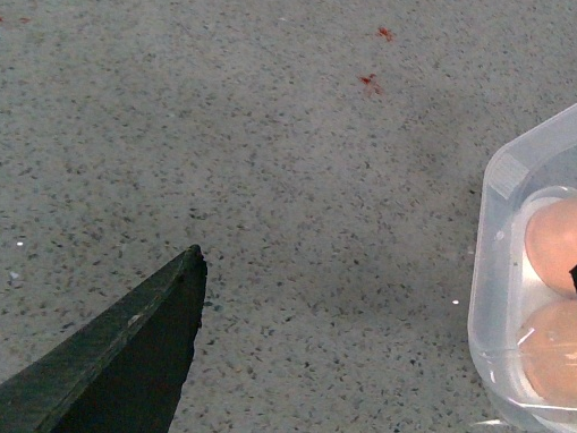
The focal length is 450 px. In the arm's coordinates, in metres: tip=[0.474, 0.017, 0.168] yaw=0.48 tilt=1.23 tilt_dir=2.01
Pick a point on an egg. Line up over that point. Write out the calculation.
Egg: pixel (566, 228)
Going straight down, the gripper lands at: (338, 388)
Offset right in the image ≈ 0.079 m
Offset up in the image ≈ 0.044 m
Image right, in the arm's axes = (cos(yaw), sin(yaw)) = (cos(0.48), sin(0.48)) = (0.887, 0.462)
Image up, in the arm's axes = (-sin(yaw), cos(yaw)) = (-0.462, 0.887)
Move = offset right × image right + offset up × image up = 0.079 × (0.887, 0.462) + 0.044 × (-0.462, 0.887) = (0.050, 0.076) m
Target = tip + move = (0.474, 0.017) + (0.050, 0.076) = (0.524, 0.093) m
Length of the move = √(0.050² + 0.076²) = 0.091 m
Lined up before moving (within 0.02 m)? 0.091 ≥ 0.02, so no
